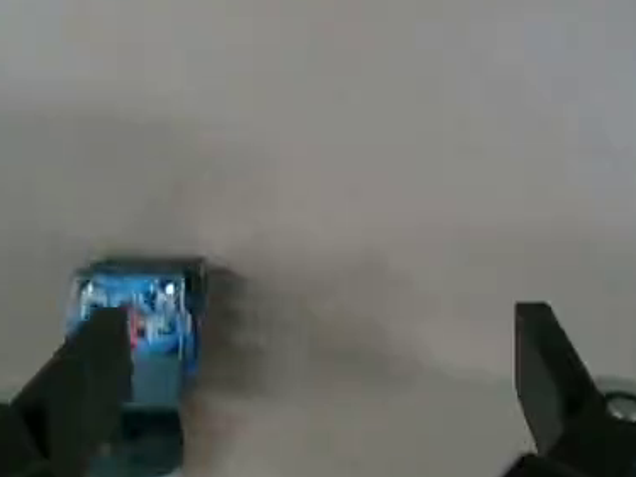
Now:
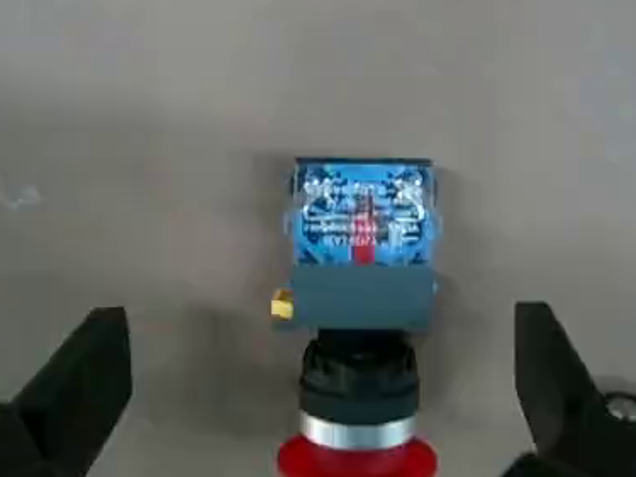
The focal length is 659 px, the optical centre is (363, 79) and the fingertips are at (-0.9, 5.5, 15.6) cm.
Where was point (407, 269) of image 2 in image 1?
[160, 361]
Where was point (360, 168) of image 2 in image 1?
[125, 279]
